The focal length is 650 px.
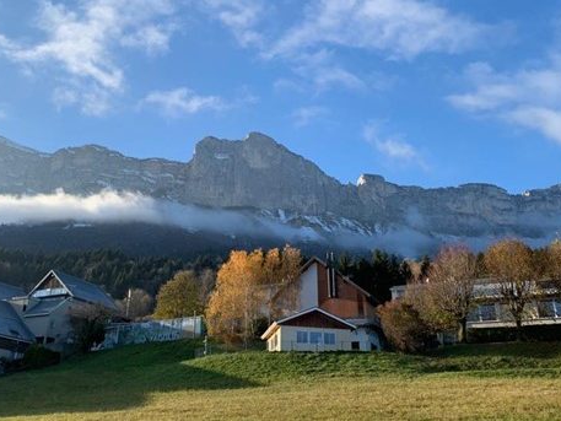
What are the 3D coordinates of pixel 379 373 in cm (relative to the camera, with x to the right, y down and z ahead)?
(624, 1028, 4140)

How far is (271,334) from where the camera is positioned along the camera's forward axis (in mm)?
54950

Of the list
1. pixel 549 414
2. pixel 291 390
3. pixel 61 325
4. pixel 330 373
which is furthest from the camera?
pixel 61 325

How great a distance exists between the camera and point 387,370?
42272 millimetres

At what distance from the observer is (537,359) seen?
45512 millimetres

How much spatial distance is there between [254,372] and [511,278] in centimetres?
2586

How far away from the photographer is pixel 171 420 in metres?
25.0

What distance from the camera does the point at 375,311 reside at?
216 ft

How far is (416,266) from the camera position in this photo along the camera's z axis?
239ft

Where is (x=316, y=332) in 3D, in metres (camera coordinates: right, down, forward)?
(2.90, 9.97, 53.75)

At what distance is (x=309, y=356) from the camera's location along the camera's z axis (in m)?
47.6

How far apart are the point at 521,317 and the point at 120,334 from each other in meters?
39.1

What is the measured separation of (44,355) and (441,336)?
3628cm

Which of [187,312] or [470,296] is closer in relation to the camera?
[470,296]

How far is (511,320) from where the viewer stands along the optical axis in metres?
59.6

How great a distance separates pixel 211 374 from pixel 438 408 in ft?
68.5

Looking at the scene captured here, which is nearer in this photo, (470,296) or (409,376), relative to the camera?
(409,376)

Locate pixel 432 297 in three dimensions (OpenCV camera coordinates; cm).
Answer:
(1286, 738, 5587)

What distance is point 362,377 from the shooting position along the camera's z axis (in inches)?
1579

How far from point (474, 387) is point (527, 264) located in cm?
2721

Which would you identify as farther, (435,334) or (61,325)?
(61,325)

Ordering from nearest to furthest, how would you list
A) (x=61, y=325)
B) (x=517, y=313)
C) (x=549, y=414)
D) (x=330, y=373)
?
(x=549, y=414)
(x=330, y=373)
(x=517, y=313)
(x=61, y=325)

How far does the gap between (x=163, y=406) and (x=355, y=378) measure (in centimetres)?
1379
